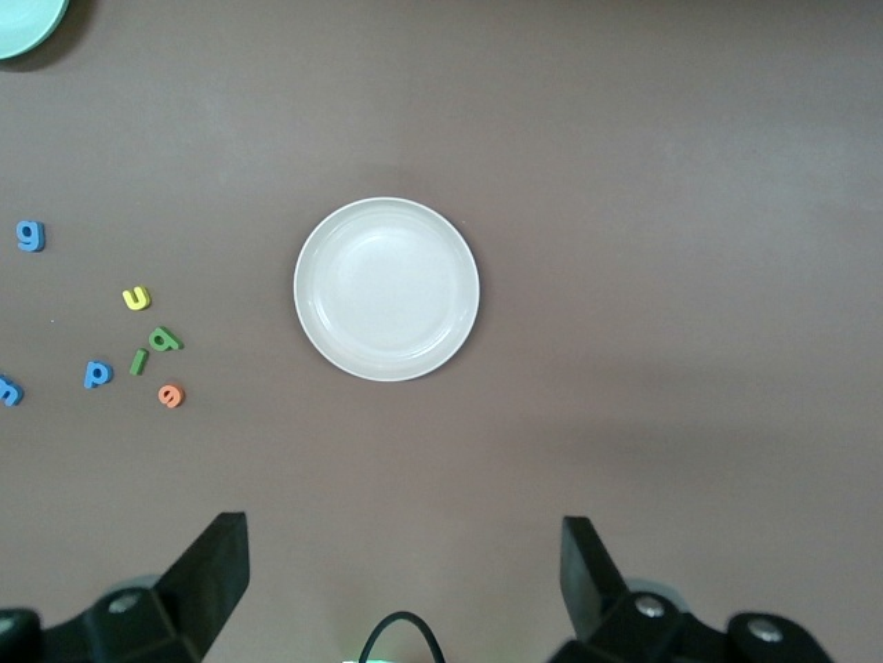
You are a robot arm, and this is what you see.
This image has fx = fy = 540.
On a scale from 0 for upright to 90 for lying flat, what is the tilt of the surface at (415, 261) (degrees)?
89 deg
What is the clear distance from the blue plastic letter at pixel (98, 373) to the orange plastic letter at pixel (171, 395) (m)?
0.056 m
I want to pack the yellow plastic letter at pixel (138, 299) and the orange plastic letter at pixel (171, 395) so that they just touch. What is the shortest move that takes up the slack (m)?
0.090 m
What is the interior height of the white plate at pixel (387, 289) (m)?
0.018 m
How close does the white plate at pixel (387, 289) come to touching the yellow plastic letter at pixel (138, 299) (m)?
0.170 m
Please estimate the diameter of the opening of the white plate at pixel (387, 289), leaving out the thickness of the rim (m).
0.187 m
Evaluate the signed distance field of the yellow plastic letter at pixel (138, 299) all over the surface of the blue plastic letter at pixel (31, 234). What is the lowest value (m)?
0.100 m
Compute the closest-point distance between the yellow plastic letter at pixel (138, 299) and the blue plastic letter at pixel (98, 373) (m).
0.074 m
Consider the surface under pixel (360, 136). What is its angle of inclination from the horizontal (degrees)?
0 deg
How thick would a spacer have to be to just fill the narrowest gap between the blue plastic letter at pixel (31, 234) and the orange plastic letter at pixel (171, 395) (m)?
0.199 m
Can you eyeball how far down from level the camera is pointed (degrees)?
79 deg
